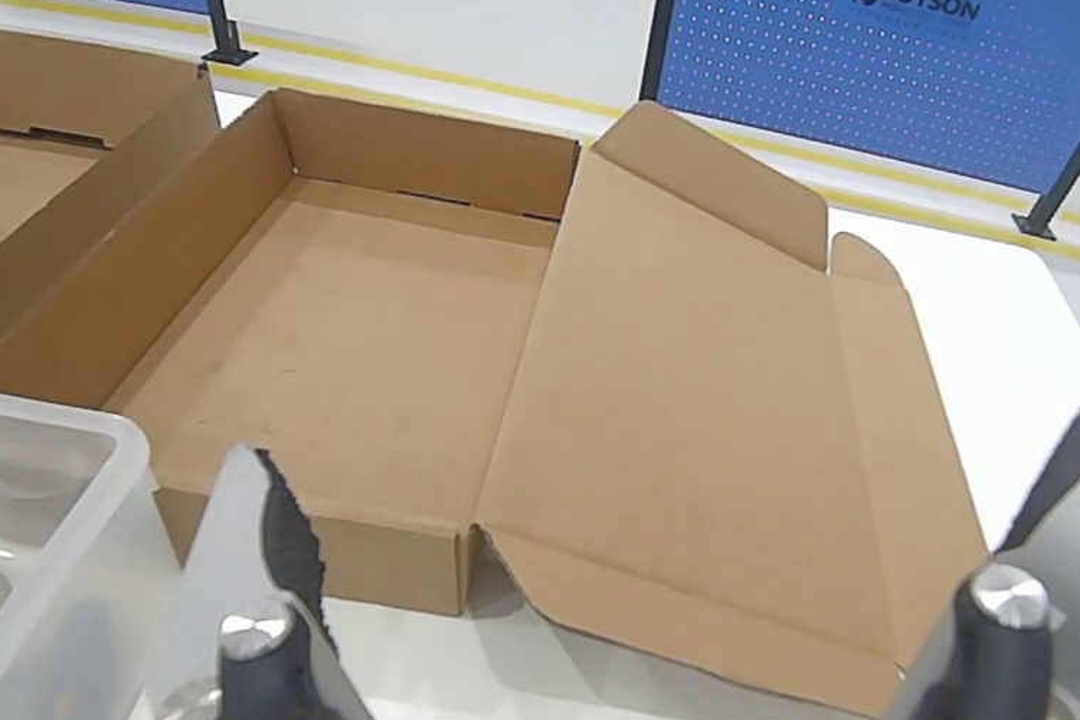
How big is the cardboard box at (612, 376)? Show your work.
Actual size ≈ 48.3 cm
Endpoints: (84, 258), (955, 453)
Size in pixels = √((955 − 84)² + (453 − 258)²) = 893 px
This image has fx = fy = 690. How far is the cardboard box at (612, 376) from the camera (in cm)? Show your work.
Depth = focal length × actual size ÷ size in pixels = 690 × 48.3 ÷ 893 = 37.3 cm
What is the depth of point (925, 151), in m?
2.369
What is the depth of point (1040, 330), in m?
0.530
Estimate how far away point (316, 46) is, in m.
2.405
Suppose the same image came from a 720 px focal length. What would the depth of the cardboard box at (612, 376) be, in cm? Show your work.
Depth = focal length × actual size ÷ size in pixels = 720 × 48.3 ÷ 893 = 38.9 cm
